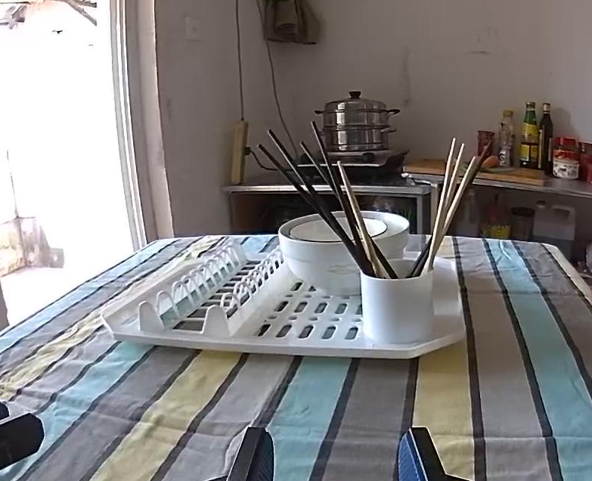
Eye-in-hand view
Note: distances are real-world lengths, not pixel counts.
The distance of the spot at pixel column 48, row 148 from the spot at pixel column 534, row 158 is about 9.5 feet.
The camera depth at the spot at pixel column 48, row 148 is 9.3 feet.
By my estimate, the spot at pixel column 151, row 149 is 4.8 feet from the camera.
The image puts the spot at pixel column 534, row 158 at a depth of 5.1 feet.
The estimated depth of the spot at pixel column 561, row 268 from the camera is 2.0 feet.
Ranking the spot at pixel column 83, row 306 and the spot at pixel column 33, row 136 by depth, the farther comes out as the spot at pixel column 33, row 136.
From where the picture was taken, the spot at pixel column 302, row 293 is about 1.8 feet away.
